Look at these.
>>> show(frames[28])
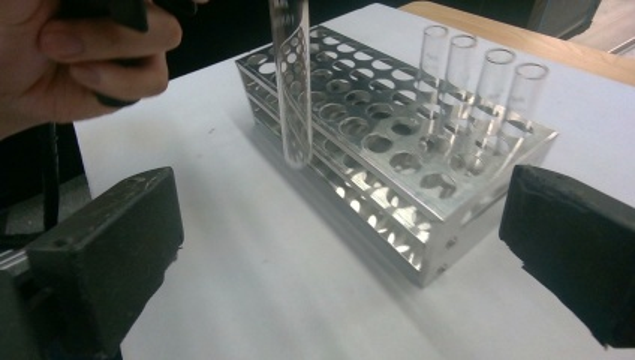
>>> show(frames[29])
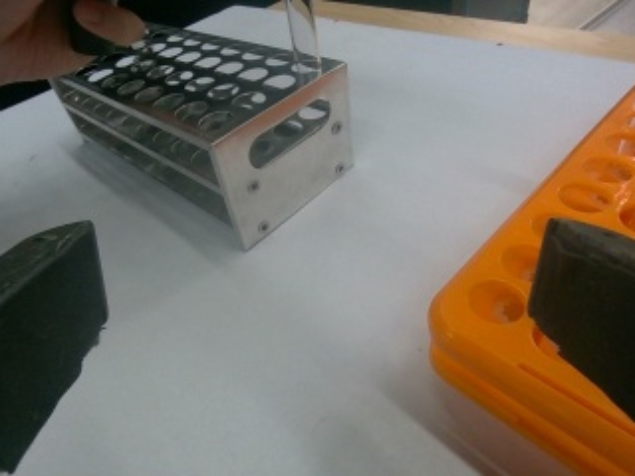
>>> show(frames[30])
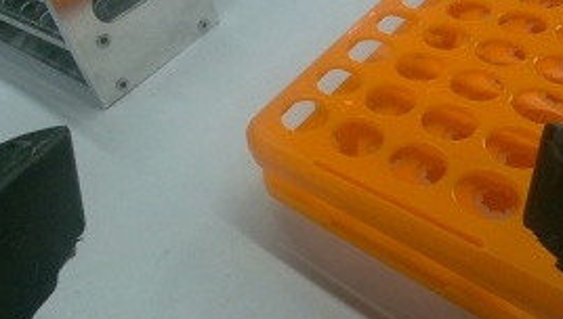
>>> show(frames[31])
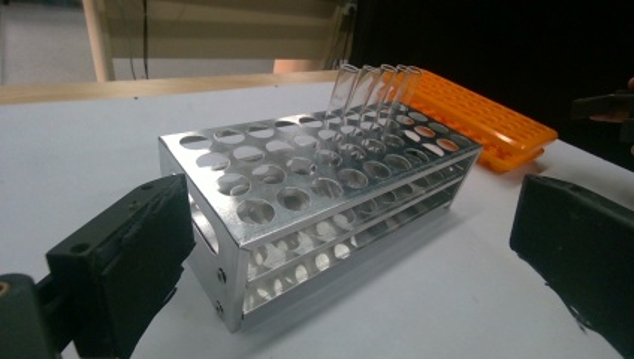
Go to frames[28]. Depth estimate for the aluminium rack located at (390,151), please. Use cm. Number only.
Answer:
19.6
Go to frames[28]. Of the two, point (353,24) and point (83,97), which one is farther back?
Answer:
point (353,24)
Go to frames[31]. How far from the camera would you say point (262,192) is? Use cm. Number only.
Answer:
17.7
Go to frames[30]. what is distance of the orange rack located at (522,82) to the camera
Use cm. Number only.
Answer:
16.3
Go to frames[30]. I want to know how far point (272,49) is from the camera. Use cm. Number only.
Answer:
28.2
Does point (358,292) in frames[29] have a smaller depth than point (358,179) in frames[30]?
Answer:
No.
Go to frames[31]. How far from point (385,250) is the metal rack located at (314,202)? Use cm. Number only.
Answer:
11.0
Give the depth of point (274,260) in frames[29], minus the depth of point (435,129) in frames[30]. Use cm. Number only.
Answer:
8.8
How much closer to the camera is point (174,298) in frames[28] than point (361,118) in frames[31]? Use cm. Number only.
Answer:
5.4
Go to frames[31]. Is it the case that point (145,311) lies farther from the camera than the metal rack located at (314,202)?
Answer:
No.
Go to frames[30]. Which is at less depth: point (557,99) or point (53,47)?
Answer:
point (557,99)
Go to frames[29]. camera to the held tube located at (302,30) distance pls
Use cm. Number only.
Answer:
23.3
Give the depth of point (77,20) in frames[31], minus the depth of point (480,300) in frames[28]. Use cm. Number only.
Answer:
246.0
